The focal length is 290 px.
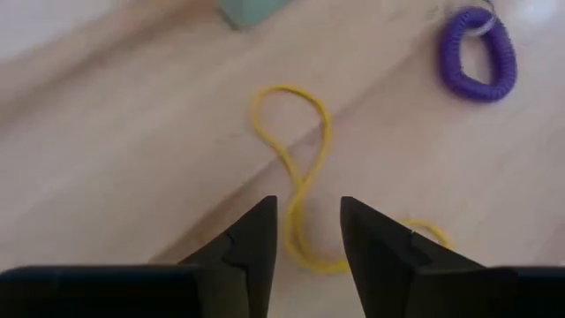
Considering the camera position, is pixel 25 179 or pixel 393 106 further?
pixel 393 106

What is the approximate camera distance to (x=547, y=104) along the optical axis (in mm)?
167

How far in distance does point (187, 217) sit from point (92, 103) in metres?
0.058

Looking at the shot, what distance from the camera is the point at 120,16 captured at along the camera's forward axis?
11.9cm

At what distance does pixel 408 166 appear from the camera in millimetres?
139

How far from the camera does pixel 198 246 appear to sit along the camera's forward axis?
11.2 cm

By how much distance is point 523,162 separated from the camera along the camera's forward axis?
0.156 m

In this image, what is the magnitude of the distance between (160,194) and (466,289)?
0.103 m

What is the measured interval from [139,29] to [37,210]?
0.081 meters

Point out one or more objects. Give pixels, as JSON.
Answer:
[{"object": "thin yellow rubber band", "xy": [300, 177]}]

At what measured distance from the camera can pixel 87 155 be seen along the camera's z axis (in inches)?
4.25

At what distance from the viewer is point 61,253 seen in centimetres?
10.1

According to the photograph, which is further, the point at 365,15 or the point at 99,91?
the point at 365,15

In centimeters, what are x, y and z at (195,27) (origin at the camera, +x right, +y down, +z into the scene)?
(-4.0, -5.9, 12.6)

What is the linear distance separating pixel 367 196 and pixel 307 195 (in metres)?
0.029

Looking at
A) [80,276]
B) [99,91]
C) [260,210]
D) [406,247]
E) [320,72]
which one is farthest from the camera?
[320,72]

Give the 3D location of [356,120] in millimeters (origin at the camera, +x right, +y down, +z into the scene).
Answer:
(34, -20, 137)

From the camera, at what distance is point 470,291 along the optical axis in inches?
1.63
